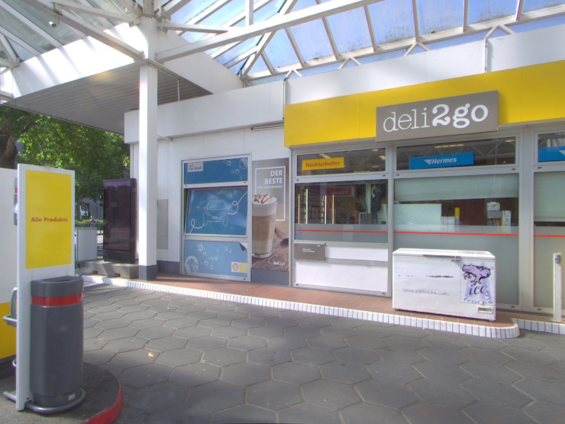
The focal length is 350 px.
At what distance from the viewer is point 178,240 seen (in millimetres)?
8647

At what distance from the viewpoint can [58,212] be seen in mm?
2674

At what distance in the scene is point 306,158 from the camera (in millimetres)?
8245

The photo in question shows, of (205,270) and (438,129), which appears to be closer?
(438,129)

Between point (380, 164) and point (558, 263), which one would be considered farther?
point (380, 164)

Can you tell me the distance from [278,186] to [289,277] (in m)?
1.86

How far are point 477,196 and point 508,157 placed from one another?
2988 mm

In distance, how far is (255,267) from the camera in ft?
25.0

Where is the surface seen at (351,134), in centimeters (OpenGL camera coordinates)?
(127, 137, -651)

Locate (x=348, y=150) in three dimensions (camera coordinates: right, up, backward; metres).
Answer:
(1.27, 1.15, -6.86)

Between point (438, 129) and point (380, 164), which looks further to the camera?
point (380, 164)

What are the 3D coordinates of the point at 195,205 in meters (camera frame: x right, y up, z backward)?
(-2.18, 0.17, -8.53)

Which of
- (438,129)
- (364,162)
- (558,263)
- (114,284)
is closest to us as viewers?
(558,263)

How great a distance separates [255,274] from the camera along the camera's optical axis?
25.0 ft

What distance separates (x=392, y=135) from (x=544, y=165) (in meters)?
2.27

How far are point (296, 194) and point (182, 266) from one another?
3444 millimetres

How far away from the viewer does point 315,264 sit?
710 cm

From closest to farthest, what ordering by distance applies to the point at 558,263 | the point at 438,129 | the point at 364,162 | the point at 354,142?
the point at 558,263, the point at 438,129, the point at 354,142, the point at 364,162

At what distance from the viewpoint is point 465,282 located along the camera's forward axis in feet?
17.0

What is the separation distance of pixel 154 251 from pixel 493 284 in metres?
6.62

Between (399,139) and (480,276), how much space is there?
245 centimetres

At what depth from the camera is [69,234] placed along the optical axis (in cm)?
275

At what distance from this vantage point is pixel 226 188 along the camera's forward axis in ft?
26.9
